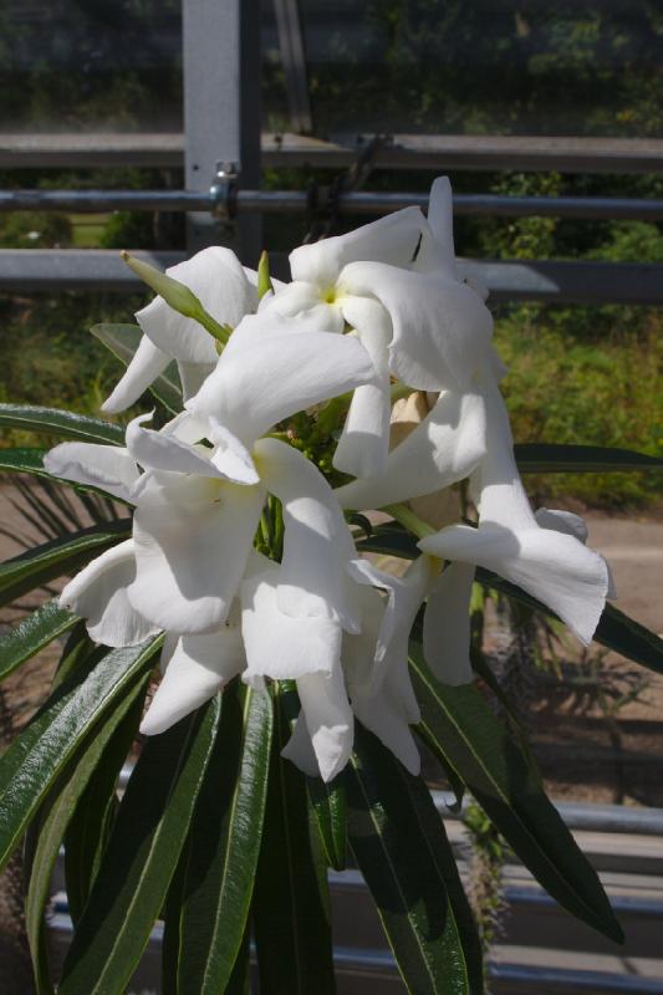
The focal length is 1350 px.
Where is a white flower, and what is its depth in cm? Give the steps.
Location: (523, 537)
Edge pixels: (485, 378), (590, 639)
Apparent size = √((590 − 485)² + (639 − 378)²) = 281 px
Physical size ≈ 10.5 cm
Distance from the camera = focal length × physical size ÷ apparent size = 1350 × 10.5 ÷ 281 = 50.4 cm
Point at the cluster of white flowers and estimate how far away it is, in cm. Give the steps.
Location: (255, 463)
Edge pixels: (285, 751), (439, 179)
Apparent size = √((439 − 285)² + (751 − 179)²) = 592 px
Physical size ≈ 22.4 cm
Distance from the camera = focal length × physical size ÷ apparent size = 1350 × 22.4 ÷ 592 = 51.1 cm
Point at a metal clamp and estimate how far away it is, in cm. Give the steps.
Location: (224, 192)
Edge pixels: (223, 224), (225, 163)
Apparent size = √((225 − 223)² + (224 − 163)²) = 61 px
Physical size ≈ 5.3 cm
Distance from the camera = focal length × physical size ÷ apparent size = 1350 × 5.3 ÷ 61 = 117.3 cm
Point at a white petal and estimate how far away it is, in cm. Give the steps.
Location: (309, 536)
Edge pixels: (276, 439), (346, 628)
Apparent size = √((346 − 276)² + (628 − 439)²) = 202 px
Physical size ≈ 7.4 cm
Distance from the camera = focal length × physical size ÷ apparent size = 1350 × 7.4 ÷ 202 = 49.5 cm
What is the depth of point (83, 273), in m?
1.326
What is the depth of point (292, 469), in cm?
50.8
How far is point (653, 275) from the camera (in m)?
1.344
